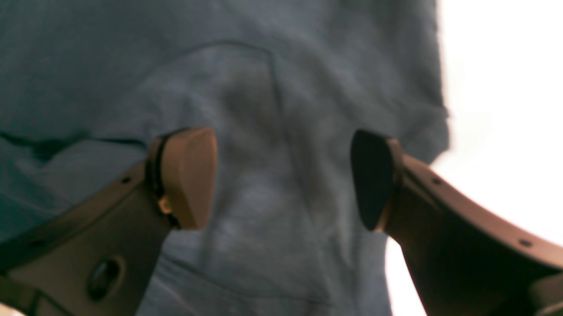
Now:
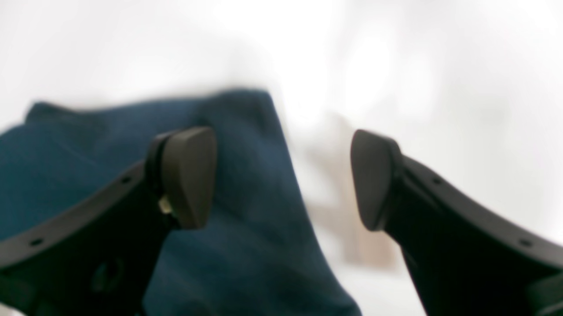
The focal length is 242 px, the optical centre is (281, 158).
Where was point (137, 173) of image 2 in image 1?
on the gripper
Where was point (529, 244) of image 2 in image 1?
on the gripper
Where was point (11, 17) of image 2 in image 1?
out of view
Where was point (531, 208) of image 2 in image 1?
[505, 72]
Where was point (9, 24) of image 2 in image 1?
out of view
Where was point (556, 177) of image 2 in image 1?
[524, 54]
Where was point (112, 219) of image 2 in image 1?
on the gripper
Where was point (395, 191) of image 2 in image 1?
on the gripper
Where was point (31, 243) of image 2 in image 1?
on the gripper
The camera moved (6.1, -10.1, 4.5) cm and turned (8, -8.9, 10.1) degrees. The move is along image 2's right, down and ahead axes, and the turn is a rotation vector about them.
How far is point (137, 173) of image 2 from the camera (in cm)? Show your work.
Match in image 1: it moves with the camera, so can't triangulate
Depth ≈ 7.8 cm
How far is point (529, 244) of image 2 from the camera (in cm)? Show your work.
Match in image 1: it moves with the camera, so can't triangulate
Depth ≈ 4.9 cm
